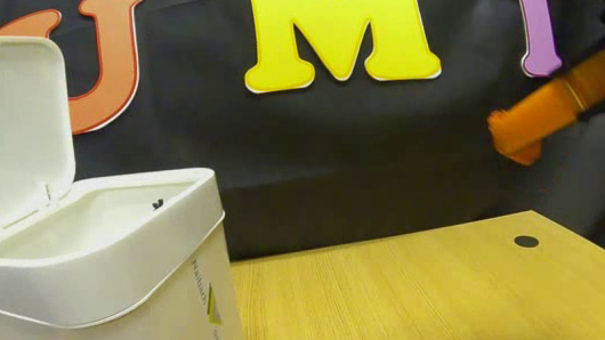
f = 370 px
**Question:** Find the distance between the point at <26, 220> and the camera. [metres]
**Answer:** Roughly 0.266 m from the viewpoint.

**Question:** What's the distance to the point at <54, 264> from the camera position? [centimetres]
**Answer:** The camera is 14.4 cm from the point at <54, 264>.

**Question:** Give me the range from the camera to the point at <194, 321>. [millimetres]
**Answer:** About 233 mm.

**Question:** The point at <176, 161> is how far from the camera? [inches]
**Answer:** Roughly 22.1 in.

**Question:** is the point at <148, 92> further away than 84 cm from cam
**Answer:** Nope.

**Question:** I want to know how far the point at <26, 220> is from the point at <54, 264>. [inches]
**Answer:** Looks like 7.1 in.

